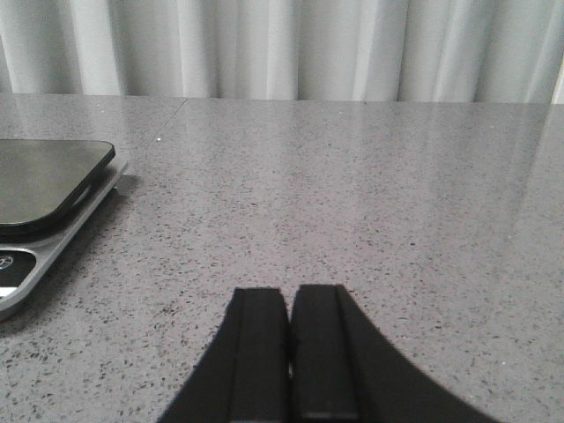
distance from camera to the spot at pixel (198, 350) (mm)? Around 214 millimetres
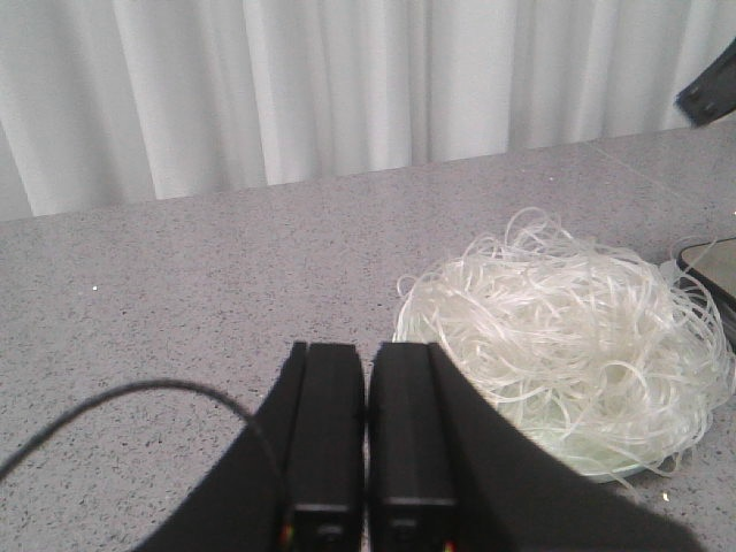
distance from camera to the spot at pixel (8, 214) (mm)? Around 635 millimetres
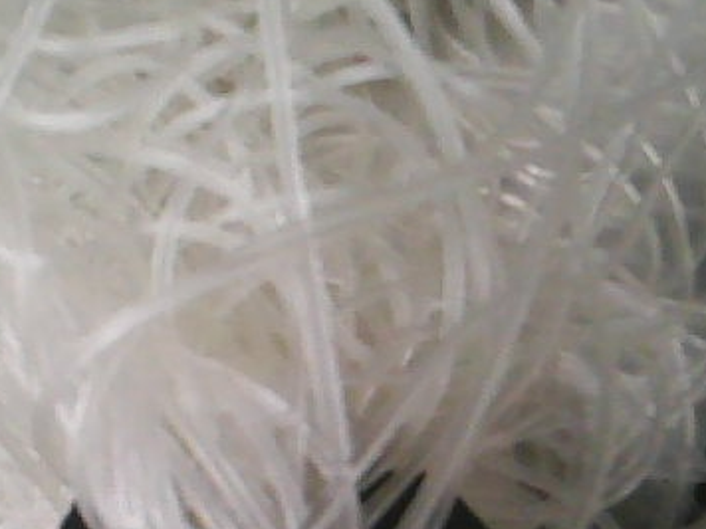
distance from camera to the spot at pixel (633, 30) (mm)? Around 175 millimetres
